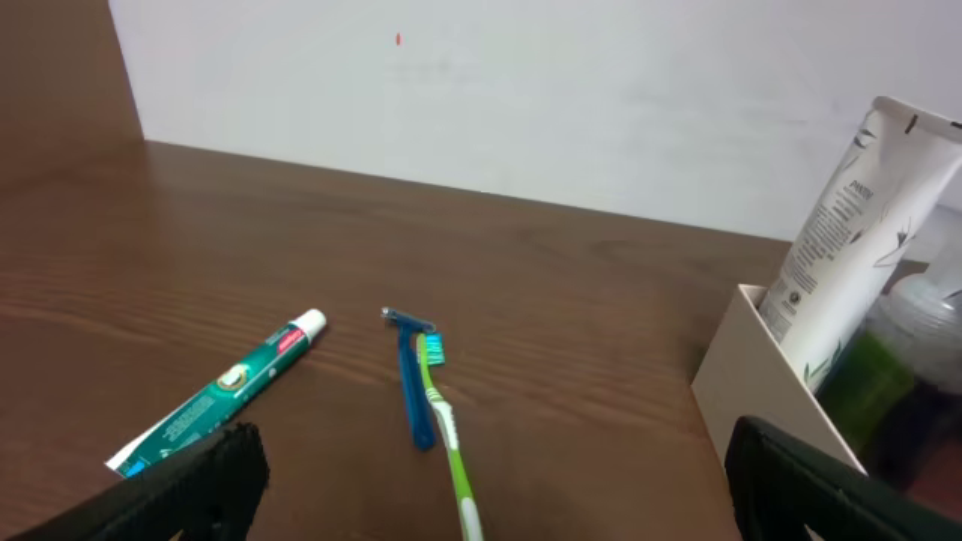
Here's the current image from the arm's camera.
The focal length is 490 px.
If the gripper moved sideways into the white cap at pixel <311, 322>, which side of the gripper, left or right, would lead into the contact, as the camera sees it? Left
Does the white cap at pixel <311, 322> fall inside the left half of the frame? Yes
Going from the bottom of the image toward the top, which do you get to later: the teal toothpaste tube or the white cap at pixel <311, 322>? The white cap
